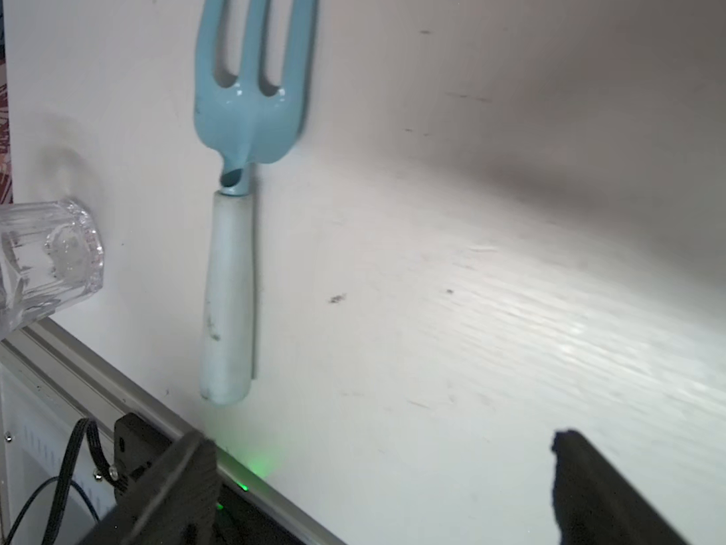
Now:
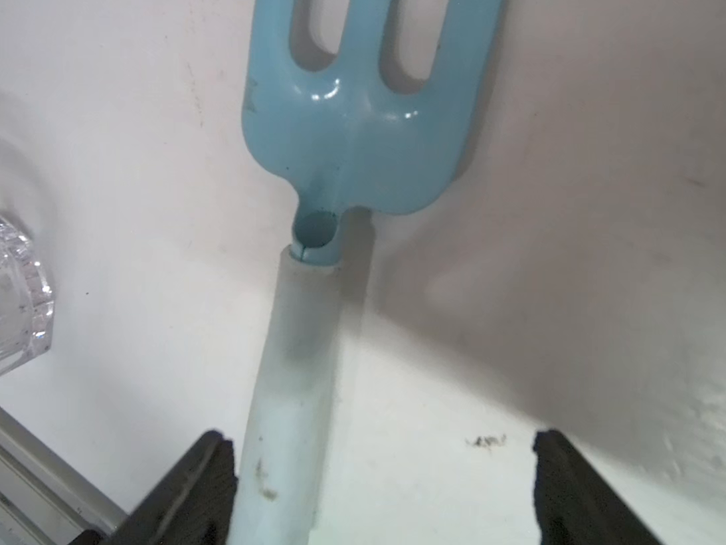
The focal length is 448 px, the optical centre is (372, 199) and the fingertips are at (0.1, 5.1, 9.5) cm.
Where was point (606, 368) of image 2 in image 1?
[384, 242]
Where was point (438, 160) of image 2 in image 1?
[288, 130]
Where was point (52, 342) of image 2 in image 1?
[103, 283]
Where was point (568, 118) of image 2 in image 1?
[349, 100]
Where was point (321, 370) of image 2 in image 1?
[241, 260]
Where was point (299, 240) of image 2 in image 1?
[223, 184]
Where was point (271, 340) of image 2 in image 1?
[213, 246]
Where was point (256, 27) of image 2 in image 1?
[197, 64]
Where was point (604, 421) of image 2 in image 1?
[388, 274]
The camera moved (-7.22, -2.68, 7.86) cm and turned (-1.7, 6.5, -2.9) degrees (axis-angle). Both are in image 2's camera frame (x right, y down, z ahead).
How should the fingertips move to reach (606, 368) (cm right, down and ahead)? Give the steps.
Match in image 1: (384, 242)
Lens distortion: small
With the camera's turn undone = (384, 242) rotated by (1.7, -6.5, 2.9) degrees = (331, 228)
Shift in x = 331 - 606 = -275 px
Pixels from centre = 331 - 372 = -41 px
Depth = (focal length · move right - pixels from centre · move ahead) / shift = (448 · (-7.22) - (-41) · 7.86) / (-275) = (-3234.56 - (-322.26)) / (-275) = -2912.3 / (-275) = 10.6 cm
Right of the camera ≈ 5.5 cm
Down from the camera ≈ 3.7 cm
Offset = (right, down, depth) - fingertips = (5.5, 3.7, 10.6) - (0.1, 5.1, 9.5) = (5.4, -1.4, 1.1) cm
Between the fingers? no
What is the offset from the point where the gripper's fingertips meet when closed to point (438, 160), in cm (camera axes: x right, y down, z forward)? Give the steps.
Match in image 1: (288, 130)
Lens distortion: small
With the camera's turn undone = (288, 130) rotated by (1.7, -6.5, 2.9) degrees = (238, 109)
Shift in x = 238 - 438 = -200 px
Pixels from centre = 238 - 372 = -134 px
Depth = (focal length · move right - pixels from centre · move ahead) / shift = (448 · (-7.22) - (-134) · 7.86) / (-200) = (-3234.56 - (-1053.24)) / (-200) = -2181.32 / (-200) = 10.9 cm
Right of the camera = (x - centre x) · depth / focal length = (438 - 372) · 10.9 / 448 = 1.6 cm
Down from the camera = (y - centre y) · depth / focal length = (160 - 199) · 10.9 / 448 = -0.9 cm
Offset = (right, down, depth) - fingertips = (1.6, -0.9, 10.9) - (0.1, 5.1, 9.5) = (1.5, -6.0, 1.4) cm
Between the fingers? no
